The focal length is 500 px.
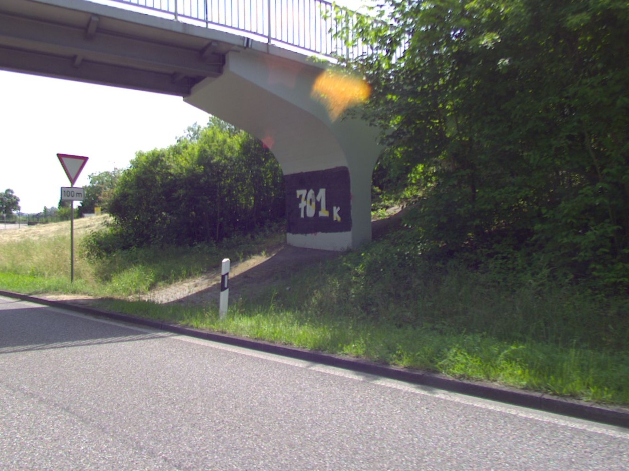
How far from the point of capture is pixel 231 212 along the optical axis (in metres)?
16.6

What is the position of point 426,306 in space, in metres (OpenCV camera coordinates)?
(1.73, 1.08, 8.27)

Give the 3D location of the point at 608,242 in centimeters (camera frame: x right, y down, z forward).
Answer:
(424, 9, 800)

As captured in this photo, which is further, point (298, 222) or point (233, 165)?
point (233, 165)

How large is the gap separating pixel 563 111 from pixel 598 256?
2.99 meters

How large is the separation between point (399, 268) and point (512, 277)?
6.02ft

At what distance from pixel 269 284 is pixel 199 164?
5.70m

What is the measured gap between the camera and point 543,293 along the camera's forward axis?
807 centimetres

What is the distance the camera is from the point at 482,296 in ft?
25.9

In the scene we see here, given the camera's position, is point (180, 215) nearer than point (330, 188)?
No

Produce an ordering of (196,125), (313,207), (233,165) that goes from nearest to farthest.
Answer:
1. (313,207)
2. (233,165)
3. (196,125)

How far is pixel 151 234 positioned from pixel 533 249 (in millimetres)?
10919

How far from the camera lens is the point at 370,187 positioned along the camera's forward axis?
11925 mm

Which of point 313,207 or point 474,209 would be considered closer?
point 474,209

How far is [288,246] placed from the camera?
548 inches

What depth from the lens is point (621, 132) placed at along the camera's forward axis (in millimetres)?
7778

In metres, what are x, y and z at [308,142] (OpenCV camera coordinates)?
(-0.15, -2.18, 12.13)

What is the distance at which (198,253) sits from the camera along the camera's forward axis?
45.1 feet

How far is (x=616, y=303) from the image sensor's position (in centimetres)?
753

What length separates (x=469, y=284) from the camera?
8.56 metres

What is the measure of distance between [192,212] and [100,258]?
3.45 metres

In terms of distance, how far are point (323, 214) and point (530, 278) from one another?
5.31 m

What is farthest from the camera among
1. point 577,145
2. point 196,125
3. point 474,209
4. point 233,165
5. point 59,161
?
point 196,125
